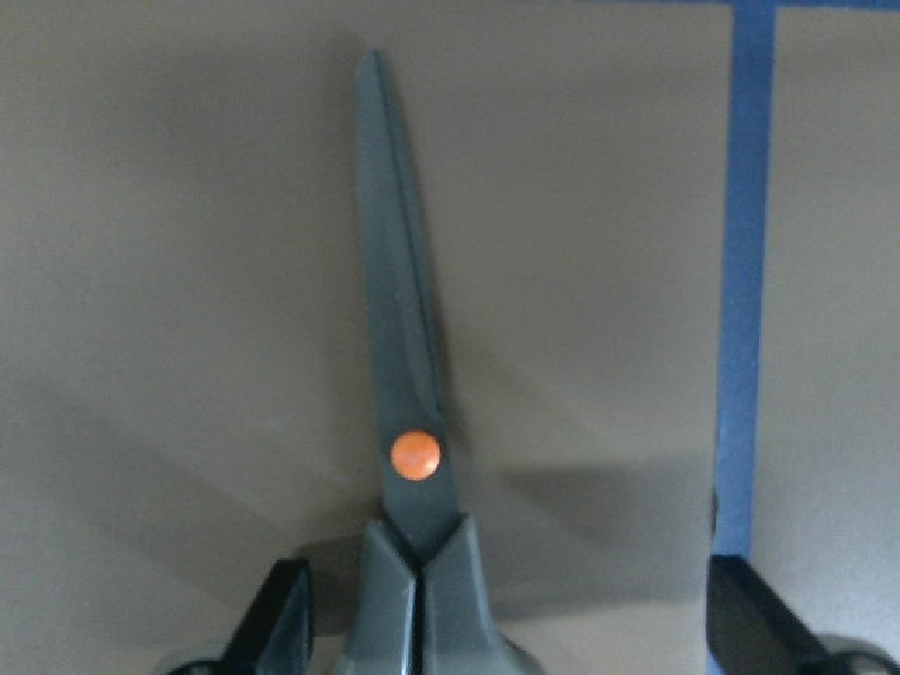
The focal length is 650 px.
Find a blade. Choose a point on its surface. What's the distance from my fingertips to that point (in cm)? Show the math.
Where the fingertips would meet: pixel (504, 573), depth ≈ 16.0 cm
Blade: pixel (419, 506), depth ≈ 14.0 cm
Forward = object depth − fingertip depth = 14.0 − 16.0 = -2.0 cm
Right of the fingertips ≈ -2.0 cm
Down from the fingertips ≈ -2.2 cm
Distance = √(forward² + right² + down²) = √((-2.0)² + (-2.0)² + (-2.2)²) = 3.6 cm
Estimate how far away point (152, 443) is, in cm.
13.4
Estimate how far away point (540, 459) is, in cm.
14.6
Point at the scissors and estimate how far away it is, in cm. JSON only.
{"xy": [423, 622], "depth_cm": 14.3}
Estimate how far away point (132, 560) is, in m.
0.137
